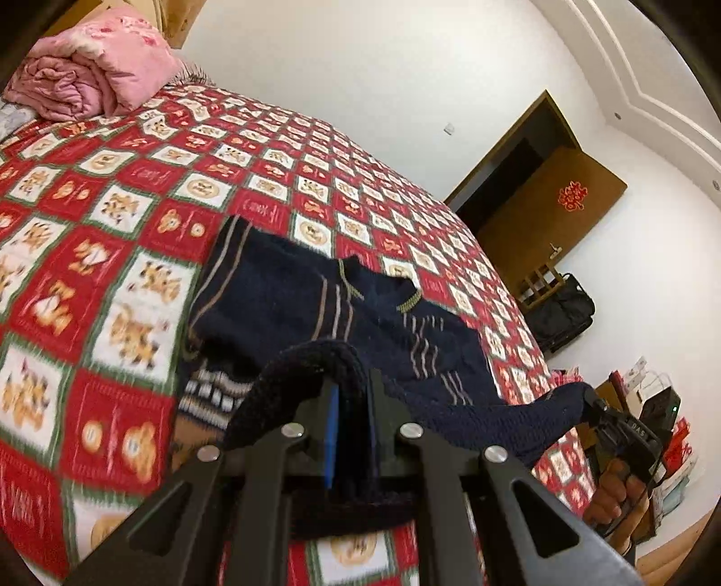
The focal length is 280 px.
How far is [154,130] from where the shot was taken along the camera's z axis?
0.362 meters

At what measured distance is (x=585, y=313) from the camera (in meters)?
1.624

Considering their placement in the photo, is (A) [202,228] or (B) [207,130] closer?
(A) [202,228]

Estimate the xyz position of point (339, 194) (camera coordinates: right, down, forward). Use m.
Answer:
(-0.031, -0.262, 0.605)

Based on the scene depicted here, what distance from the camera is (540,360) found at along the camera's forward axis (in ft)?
2.559

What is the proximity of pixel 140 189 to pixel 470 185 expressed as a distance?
446.1cm

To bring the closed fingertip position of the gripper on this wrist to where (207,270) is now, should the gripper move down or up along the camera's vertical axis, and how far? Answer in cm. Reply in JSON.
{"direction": "up", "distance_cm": 7.4}

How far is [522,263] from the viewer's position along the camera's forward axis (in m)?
2.264

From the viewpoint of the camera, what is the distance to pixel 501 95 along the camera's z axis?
1524 millimetres

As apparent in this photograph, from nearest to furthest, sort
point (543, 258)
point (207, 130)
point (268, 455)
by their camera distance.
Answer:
1. point (268, 455)
2. point (207, 130)
3. point (543, 258)

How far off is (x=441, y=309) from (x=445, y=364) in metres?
0.121

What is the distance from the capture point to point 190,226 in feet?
0.960

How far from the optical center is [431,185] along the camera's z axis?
86.78 inches

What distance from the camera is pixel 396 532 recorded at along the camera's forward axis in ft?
0.636

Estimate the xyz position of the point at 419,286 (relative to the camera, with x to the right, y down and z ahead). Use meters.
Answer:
(0.132, -0.041, 0.532)

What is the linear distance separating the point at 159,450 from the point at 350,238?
46.1 centimetres

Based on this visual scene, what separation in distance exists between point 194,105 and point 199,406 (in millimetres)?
815

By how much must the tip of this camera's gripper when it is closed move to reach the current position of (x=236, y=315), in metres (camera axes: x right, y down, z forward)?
(-0.104, -0.028, 0.104)

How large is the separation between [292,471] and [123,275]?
26.8 centimetres

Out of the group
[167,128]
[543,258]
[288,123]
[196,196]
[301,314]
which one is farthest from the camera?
[543,258]

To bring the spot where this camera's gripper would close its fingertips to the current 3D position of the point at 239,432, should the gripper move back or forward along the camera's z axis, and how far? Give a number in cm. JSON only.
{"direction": "back", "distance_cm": 1.9}

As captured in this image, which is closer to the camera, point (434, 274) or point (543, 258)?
point (434, 274)

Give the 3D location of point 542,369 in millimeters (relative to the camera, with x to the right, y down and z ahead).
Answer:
(626, 203, 735)

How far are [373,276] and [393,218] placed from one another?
0.349 meters

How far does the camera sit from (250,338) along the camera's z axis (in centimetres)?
21.7

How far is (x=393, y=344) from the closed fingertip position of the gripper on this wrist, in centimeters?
22.2

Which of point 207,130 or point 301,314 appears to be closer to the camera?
point 301,314
